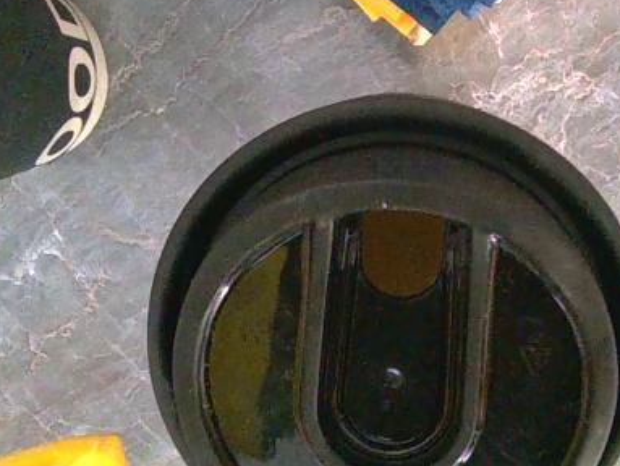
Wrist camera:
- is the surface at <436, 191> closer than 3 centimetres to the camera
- no
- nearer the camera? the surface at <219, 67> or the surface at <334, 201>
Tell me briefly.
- Closer: the surface at <334, 201>
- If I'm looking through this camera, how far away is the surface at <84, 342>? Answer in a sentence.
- It's 25 centimetres away.
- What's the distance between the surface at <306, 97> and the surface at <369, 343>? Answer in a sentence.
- That's roughly 13 centimetres.
